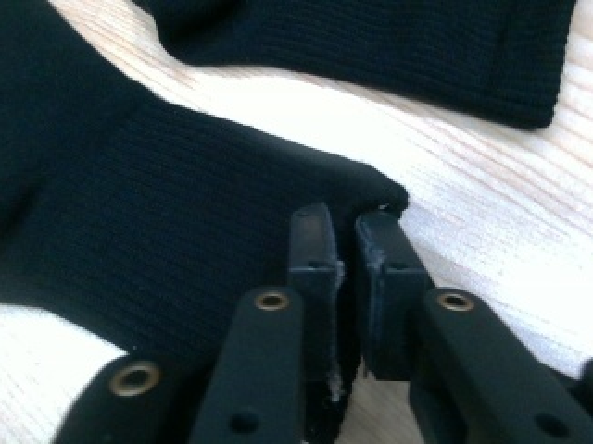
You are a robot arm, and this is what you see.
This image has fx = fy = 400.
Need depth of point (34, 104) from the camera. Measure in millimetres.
Its depth is about 142 mm.
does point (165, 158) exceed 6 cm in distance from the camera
Yes
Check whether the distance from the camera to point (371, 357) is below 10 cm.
Yes
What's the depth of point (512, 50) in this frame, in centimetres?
About 12.8 cm from the camera.
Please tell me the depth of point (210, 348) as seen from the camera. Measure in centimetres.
Estimated at 8.9 cm.
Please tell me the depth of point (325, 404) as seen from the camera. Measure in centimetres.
Looks like 8.2 cm.
